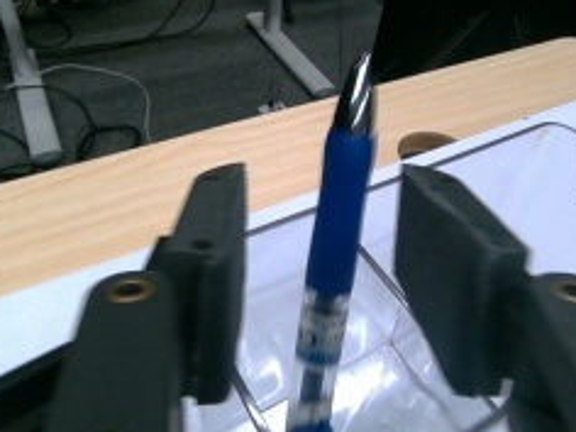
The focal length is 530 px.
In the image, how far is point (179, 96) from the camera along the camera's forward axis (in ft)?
4.808

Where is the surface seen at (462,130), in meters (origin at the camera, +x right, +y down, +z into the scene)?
(0.122, -0.060, 0.370)

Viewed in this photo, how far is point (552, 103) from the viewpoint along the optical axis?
0.399m

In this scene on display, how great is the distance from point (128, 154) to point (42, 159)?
1024 millimetres

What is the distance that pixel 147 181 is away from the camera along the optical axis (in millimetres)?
311

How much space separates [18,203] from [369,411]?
218mm

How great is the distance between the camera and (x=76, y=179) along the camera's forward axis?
0.309m

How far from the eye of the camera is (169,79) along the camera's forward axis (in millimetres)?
1519

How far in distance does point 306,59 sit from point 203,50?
1.067 ft

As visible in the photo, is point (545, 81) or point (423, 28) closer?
point (545, 81)

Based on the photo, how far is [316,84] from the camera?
152.1cm

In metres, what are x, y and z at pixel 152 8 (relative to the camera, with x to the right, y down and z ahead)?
(-0.469, -0.719, 1.812)

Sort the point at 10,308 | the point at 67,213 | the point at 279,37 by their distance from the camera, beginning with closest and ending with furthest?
the point at 10,308 → the point at 67,213 → the point at 279,37

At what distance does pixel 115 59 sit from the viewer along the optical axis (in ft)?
5.152

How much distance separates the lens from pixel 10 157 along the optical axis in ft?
4.056

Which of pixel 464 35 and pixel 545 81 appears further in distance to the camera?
pixel 464 35

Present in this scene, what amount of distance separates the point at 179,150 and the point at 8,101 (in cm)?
127.4
